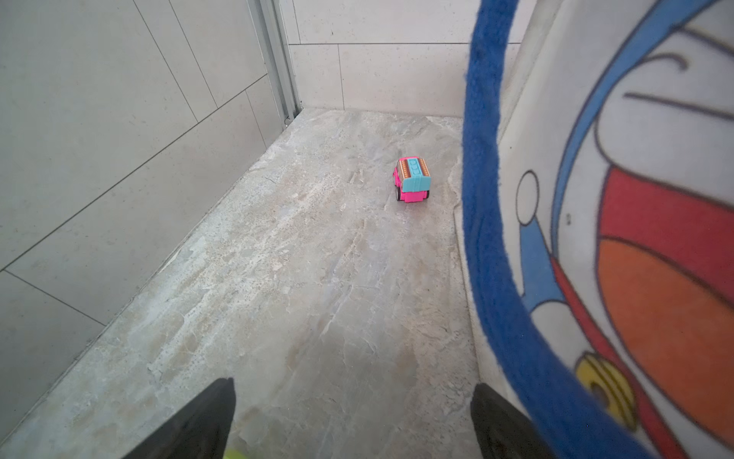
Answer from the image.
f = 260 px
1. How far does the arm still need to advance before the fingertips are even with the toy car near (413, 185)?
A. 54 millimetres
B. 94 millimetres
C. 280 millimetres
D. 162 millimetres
D. 162 millimetres
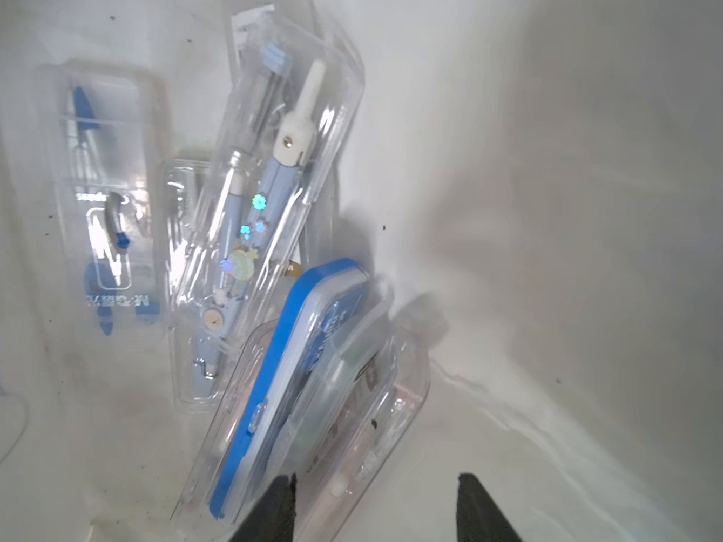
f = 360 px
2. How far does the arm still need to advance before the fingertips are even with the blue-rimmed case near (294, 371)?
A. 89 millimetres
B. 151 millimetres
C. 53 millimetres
C. 53 millimetres
